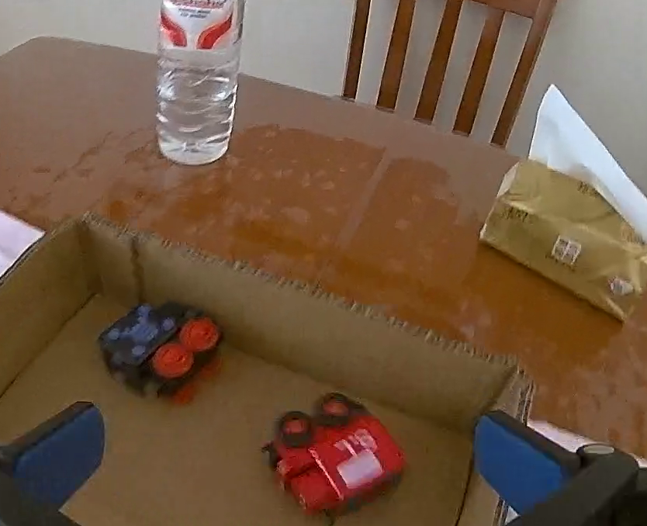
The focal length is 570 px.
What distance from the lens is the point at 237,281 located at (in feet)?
0.937

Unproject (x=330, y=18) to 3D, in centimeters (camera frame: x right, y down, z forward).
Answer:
(2.0, -51.8, 115.0)

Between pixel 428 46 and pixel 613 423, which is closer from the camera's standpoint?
pixel 613 423

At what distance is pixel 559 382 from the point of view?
34.6cm

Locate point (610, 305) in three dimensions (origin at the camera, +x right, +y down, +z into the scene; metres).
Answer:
(0.212, 0.030, 0.387)

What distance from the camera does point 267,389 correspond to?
302 millimetres

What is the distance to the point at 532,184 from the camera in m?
0.403

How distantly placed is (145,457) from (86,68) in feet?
1.539

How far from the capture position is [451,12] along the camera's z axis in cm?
101.1

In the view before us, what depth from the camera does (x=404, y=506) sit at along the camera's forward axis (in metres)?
0.261

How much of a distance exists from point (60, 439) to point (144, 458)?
17.1 cm

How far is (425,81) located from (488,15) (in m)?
0.187

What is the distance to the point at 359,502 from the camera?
0.252m

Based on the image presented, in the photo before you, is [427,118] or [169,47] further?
[427,118]

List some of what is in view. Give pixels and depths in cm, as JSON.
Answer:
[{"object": "blue toy", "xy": [160, 347], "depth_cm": 27.7}, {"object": "red toy", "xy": [339, 460], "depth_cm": 24.4}, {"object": "box", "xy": [304, 313], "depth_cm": 28.3}, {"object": "counter", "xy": [327, 181], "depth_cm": 46.5}]

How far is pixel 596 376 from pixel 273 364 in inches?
8.50

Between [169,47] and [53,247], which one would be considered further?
[169,47]

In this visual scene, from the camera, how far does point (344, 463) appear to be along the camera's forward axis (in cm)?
24.2
